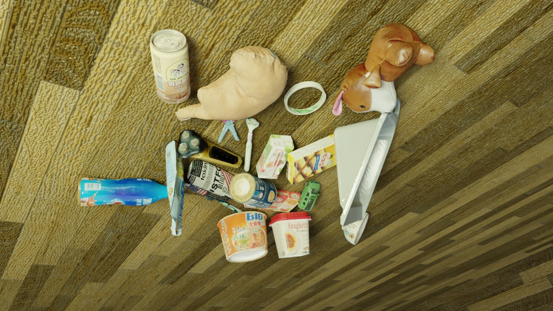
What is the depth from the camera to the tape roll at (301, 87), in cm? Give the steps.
Edge pixels: (283, 98), (326, 98)
Actual size parallel to the image plane ≈ 8.7 cm
Size in the image = 326 − 283 = 43 px
Focal length ≈ 400 px
Depth = focal length × actual size ÷ size in the image = 400 × 8.7 ÷ 43 = 80.9 cm
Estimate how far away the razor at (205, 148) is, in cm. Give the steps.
Edge pixels: (177, 146), (241, 158)
Actual size parallel to the image plane ≈ 14.3 cm
Size in the image = √((241 − 177)² + (158 − 146)²) = 65 px
Depth = focal length × actual size ÷ size in the image = 400 × 14.3 ÷ 65 = 88.0 cm
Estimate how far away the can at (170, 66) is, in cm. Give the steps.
Edge pixels: (166, 29), (175, 103)
Actual size parallel to the image plane ≈ 12.4 cm
Size in the image = √((175 − 166)² + (103 − 29)²) = 75 px
Depth = focal length × actual size ÷ size in the image = 400 × 12.4 ÷ 75 = 66.1 cm
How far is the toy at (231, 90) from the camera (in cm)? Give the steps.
Edge pixels: (254, 46), (181, 120)
Actual size parallel to the image plane ≈ 18.8 cm
Size in the image = √((254 − 181)² + (120 − 46)²) = 104 px
Depth = focal length × actual size ÷ size in the image = 400 × 18.8 ÷ 104 = 72.3 cm
